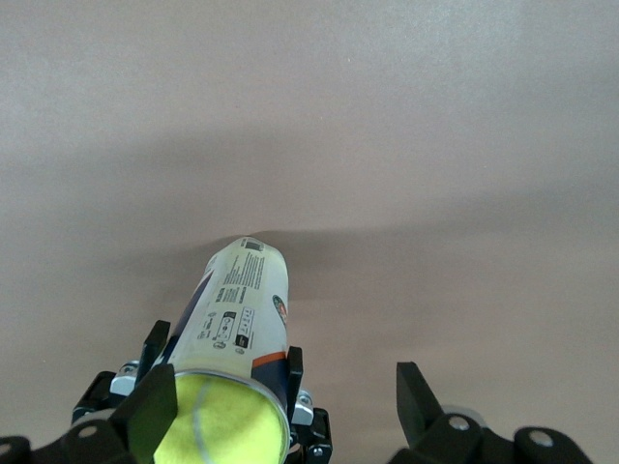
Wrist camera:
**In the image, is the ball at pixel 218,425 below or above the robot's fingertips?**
below

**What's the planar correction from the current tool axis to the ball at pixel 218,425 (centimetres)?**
left by 2.8 cm / down by 2.0 cm

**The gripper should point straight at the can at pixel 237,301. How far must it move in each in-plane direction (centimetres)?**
left by 3.2 cm / up by 1.3 cm

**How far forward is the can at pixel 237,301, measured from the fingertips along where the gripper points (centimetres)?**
5.9 cm

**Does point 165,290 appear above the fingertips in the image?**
yes

